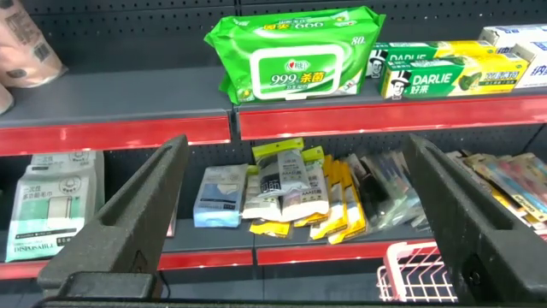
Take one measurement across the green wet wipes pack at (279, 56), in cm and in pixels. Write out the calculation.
Physical size ≈ 19.2 cm
Endpoints: (221, 61), (370, 50)
Size in pixels = sqrt((370 - 221)^2 + (61 - 50)^2) = 149 px
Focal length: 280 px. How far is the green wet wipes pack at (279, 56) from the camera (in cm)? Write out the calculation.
Distance = focal length * physical size / size in pixels = 280 * 19.2 / 149 = 36.1 cm
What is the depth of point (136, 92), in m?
0.44
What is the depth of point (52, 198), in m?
0.70
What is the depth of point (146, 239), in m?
0.09
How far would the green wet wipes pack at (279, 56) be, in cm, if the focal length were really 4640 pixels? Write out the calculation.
Distance = focal length * physical size / size in pixels = 4640 * 19.2 / 149 = 597.9 cm
